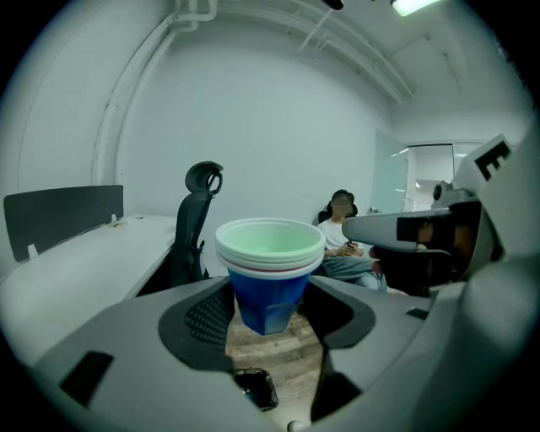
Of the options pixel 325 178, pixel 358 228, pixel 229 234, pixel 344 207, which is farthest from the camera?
pixel 325 178

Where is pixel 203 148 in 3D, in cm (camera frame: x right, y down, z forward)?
(-54.9, -56.7, 91.8)

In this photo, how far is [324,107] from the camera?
117.9cm

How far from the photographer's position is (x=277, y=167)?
1.181 m

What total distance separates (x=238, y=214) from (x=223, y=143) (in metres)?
0.651

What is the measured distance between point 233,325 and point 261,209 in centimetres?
103.7

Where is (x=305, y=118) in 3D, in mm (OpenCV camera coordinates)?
(377, -1049, 1148)

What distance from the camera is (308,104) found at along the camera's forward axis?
3.668 ft

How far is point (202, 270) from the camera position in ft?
2.364

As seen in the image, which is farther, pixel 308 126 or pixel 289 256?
pixel 308 126

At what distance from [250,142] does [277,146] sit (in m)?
0.263

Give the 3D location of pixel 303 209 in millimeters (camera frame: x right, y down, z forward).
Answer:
(367, -70, 1372)

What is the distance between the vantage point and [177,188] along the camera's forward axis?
0.914m

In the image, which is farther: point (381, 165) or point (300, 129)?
point (381, 165)

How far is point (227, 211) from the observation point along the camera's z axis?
111.4 cm

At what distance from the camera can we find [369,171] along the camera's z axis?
1.583m

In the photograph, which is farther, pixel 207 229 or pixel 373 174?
pixel 373 174

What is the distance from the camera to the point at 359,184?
1561mm

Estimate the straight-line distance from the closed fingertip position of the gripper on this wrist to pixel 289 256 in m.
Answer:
0.067

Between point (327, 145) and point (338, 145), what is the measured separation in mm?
187

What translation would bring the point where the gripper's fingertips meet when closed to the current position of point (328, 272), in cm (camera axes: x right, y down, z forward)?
(46.3, 39.7, 81.2)

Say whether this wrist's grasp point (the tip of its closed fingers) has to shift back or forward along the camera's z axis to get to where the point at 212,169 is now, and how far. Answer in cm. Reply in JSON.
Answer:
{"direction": "forward", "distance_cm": 47.2}

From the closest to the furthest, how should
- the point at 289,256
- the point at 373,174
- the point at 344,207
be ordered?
the point at 289,256 → the point at 344,207 → the point at 373,174

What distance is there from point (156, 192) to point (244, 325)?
130.3 centimetres

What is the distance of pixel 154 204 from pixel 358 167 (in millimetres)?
2360

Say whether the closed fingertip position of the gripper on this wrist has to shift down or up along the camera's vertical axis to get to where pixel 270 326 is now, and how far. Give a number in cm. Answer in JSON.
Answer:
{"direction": "down", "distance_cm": 2.7}

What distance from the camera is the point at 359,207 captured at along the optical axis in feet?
5.392
